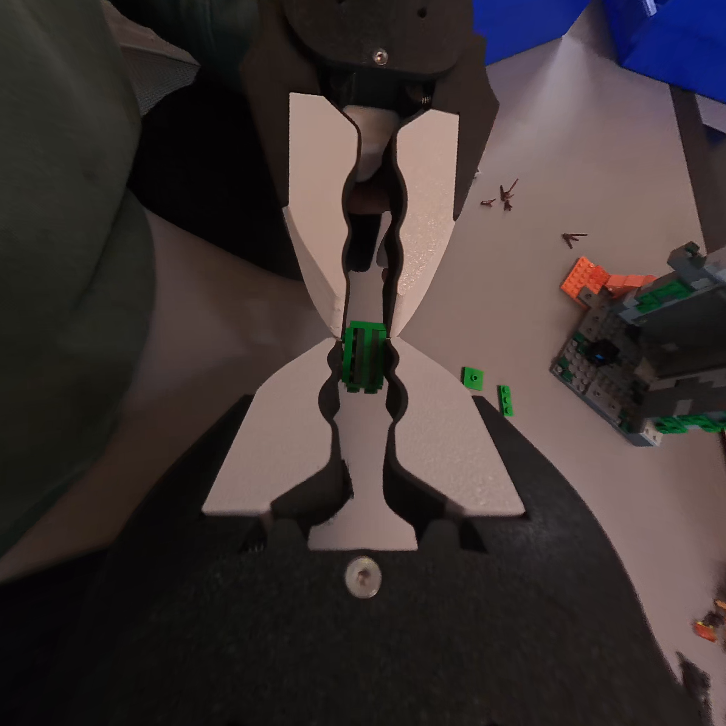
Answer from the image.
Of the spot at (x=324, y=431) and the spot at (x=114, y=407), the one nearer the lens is the spot at (x=324, y=431).
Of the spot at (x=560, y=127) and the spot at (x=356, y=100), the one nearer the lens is the spot at (x=356, y=100).
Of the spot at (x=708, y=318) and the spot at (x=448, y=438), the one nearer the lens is the spot at (x=448, y=438).
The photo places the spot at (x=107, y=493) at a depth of 171 millimetres.
